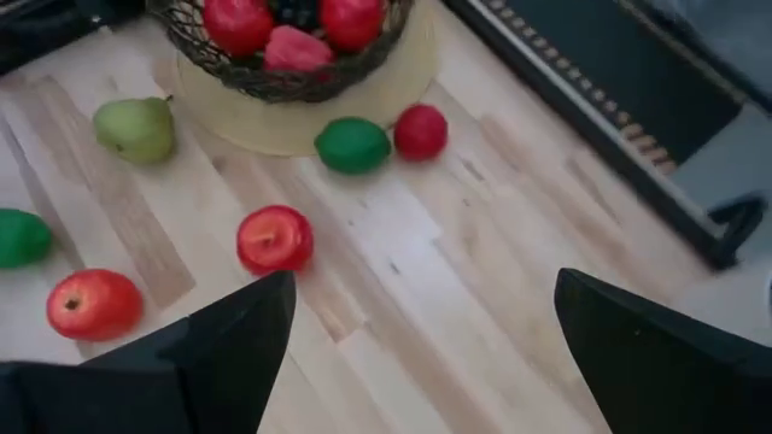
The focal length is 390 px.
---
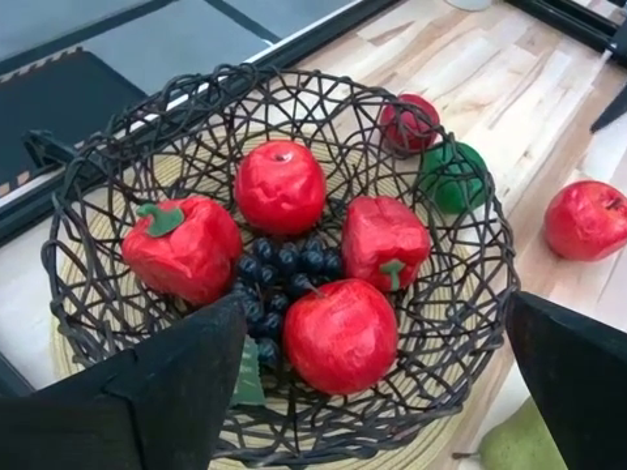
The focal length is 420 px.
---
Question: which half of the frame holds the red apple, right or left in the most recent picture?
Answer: right

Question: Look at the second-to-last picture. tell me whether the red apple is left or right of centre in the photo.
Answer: left

